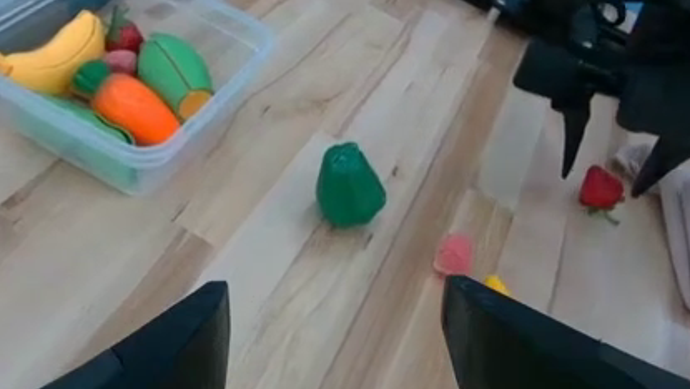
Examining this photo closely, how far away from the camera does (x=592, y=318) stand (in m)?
0.419

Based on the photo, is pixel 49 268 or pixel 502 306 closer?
pixel 502 306

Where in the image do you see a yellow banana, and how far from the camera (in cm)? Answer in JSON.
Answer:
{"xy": [55, 54], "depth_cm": 36.5}

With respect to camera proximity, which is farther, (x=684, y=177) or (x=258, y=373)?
(x=684, y=177)

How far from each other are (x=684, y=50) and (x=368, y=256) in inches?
9.62

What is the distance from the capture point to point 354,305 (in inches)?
14.17

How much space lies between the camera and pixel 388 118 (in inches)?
19.37

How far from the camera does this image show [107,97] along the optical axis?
356mm

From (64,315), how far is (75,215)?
71 mm

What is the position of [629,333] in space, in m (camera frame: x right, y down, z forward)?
(0.210, 0.104, 0.422)

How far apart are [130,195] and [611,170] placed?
1.460 ft

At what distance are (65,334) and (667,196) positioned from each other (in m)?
0.511

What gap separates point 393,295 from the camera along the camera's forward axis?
0.375 meters

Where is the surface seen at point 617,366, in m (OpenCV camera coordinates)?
(0.034, 0.022, 0.071)

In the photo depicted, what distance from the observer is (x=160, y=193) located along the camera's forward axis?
364 mm

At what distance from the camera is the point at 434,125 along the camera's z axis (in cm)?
50.7

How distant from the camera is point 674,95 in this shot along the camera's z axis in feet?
1.245

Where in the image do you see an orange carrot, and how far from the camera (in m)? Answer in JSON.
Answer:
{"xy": [135, 105], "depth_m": 0.360}

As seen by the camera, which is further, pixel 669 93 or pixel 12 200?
pixel 669 93
